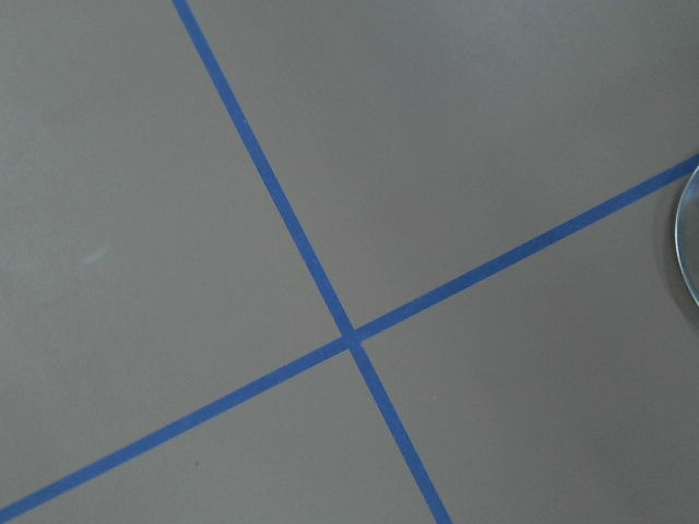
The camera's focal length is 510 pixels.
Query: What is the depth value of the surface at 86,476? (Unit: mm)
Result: 367
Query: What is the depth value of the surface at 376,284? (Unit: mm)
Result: 375
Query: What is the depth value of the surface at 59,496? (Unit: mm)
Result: 367
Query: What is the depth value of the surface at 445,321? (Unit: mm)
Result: 371
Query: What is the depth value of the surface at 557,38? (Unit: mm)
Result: 388
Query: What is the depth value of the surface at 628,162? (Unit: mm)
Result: 378
